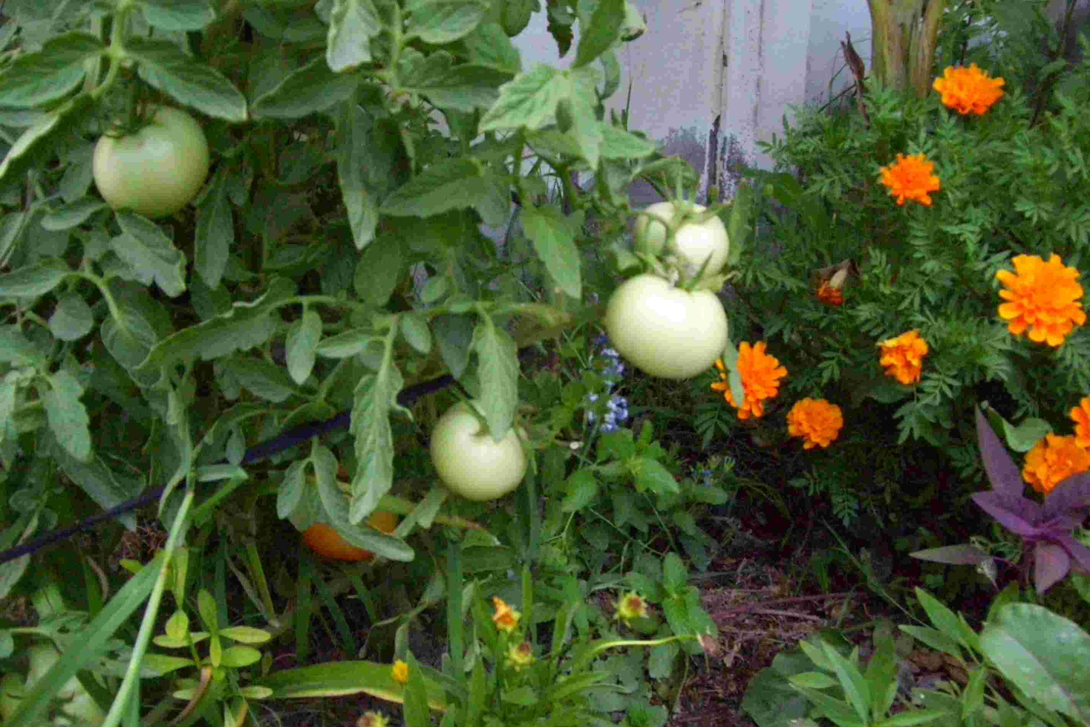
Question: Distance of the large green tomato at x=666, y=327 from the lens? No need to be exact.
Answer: 74 cm.

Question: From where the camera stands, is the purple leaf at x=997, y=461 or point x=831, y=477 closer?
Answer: That's the purple leaf at x=997, y=461.

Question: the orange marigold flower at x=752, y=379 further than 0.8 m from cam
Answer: Yes.

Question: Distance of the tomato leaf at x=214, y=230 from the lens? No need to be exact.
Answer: 78 cm, roughly.

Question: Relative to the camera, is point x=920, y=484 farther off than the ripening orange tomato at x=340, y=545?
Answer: Yes.

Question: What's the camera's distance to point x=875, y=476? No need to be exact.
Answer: Somewhere near 120 cm.

